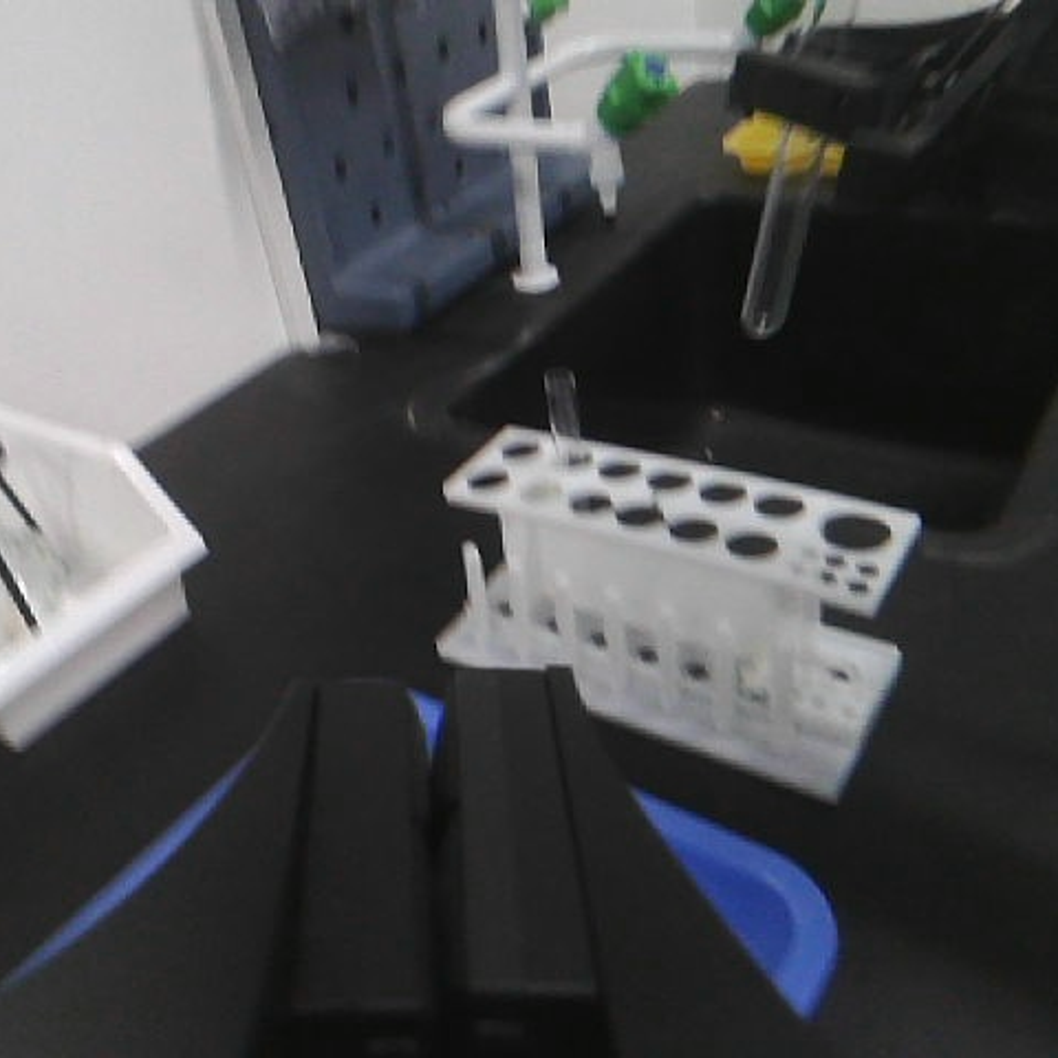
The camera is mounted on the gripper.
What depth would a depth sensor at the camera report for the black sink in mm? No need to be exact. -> 1060 mm
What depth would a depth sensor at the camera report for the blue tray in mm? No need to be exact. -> 438 mm
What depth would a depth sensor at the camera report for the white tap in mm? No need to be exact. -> 804 mm
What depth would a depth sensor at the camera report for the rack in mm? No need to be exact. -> 520 mm
